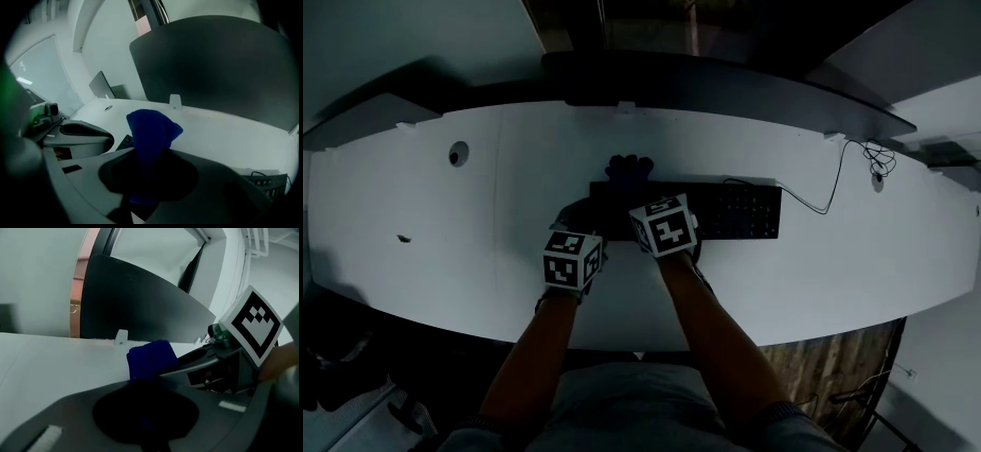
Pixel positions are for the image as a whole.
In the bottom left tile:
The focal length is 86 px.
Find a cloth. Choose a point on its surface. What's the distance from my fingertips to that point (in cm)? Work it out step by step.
Where the fingertips would meet: pixel (149, 377), depth ≈ 11.0 cm
Cloth: pixel (152, 357), depth ≈ 13.8 cm
Ahead = object depth − fingertip depth = 13.8 − 11.0 = 2.8 cm
Right of the fingertips ≈ 0.7 cm
Down from the fingertips ≈ -2.0 cm
Distance = √(ahead² + right² + down²) = √(2.8² + 0.7² + (-2.0)²) = 3.5 cm
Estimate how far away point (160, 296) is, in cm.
27.3
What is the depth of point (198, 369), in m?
0.093
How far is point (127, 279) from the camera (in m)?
0.205
